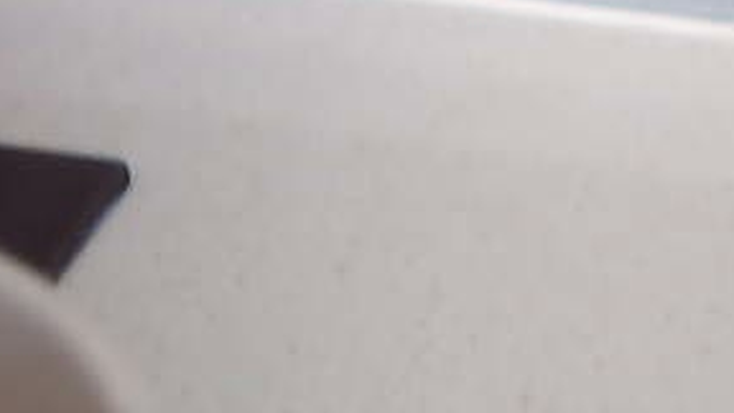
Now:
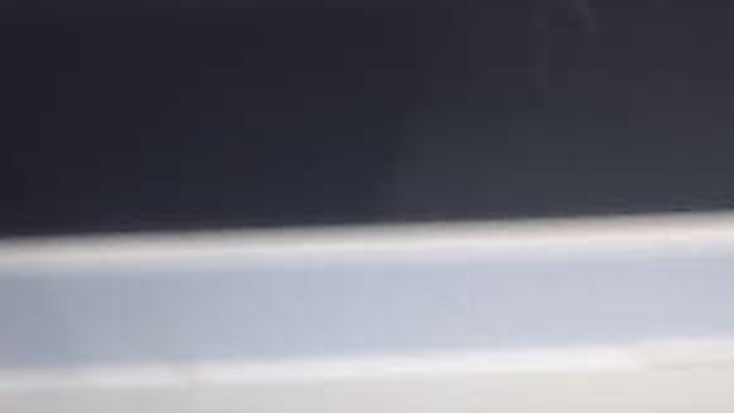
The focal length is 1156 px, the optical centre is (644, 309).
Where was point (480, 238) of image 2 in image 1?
out of view
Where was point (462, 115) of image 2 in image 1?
out of view
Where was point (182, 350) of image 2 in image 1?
out of view
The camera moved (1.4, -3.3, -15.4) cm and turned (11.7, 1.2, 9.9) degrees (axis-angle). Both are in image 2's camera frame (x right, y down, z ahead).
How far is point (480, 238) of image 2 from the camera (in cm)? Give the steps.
Same point in image 1: out of view, so can't triangulate
Estimated depth ≈ 48.9 cm
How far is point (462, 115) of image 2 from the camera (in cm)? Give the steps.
Same point in image 1: out of view, so can't triangulate
Estimated depth ≈ 48.0 cm
